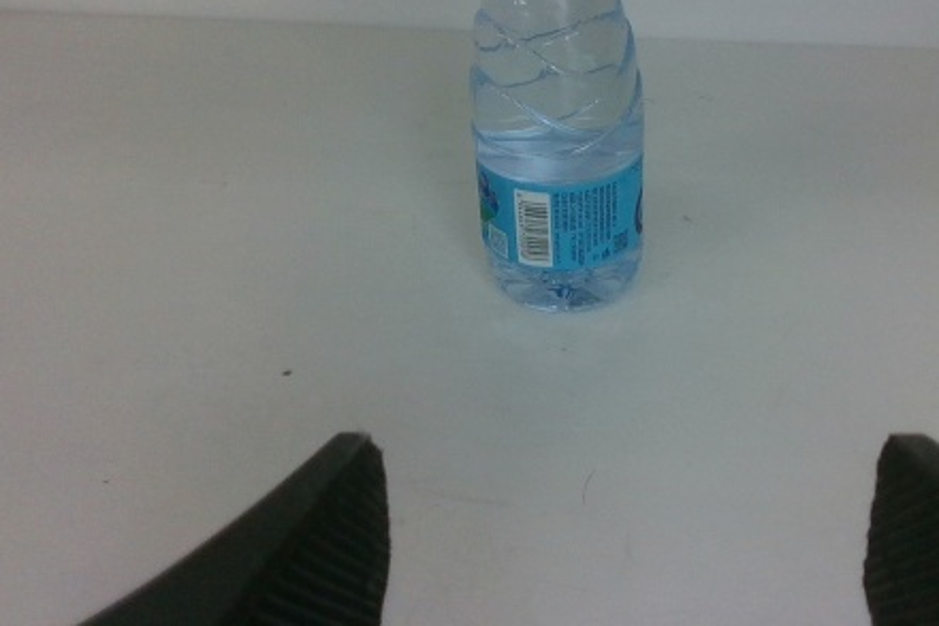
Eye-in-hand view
how far forward along the approach axis is the bottle relative to the finger tips
(in centimetres) -> Approximately 23.1 centimeters.
Per the end effector's camera, does it need to go up or down to point at the bottle? -> Up.
Which way, and how far, should the hand shift sideways to be centered on the bottle (centimetres)? -> Left: 1.6 centimeters.
